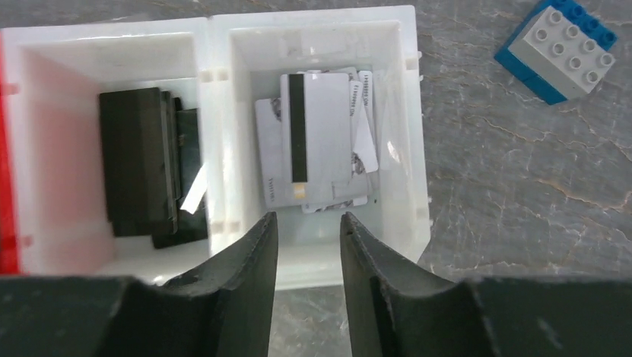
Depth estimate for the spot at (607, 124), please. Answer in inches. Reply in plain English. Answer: Roughly 11.2 inches.
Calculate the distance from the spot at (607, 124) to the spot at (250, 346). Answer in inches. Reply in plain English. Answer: Around 13.6 inches, point to point.
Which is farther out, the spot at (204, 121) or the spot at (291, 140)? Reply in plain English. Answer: the spot at (291, 140)
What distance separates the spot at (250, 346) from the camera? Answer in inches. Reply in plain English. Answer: I'd estimate 3.2 inches.
